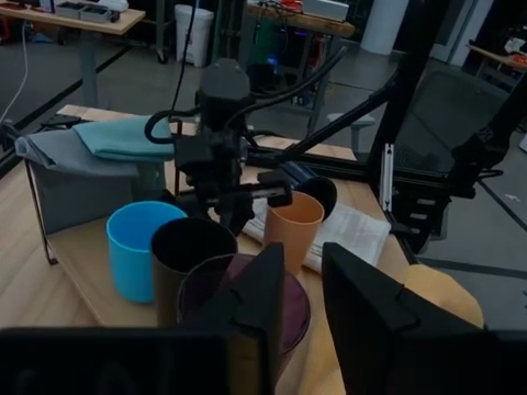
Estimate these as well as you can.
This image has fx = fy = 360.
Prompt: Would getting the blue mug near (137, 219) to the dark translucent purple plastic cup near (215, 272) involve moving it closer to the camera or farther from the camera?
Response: closer

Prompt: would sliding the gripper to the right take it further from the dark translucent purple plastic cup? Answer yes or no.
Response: Yes.

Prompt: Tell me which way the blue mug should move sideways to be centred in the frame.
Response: right

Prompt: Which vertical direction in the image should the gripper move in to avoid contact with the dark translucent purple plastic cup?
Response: up

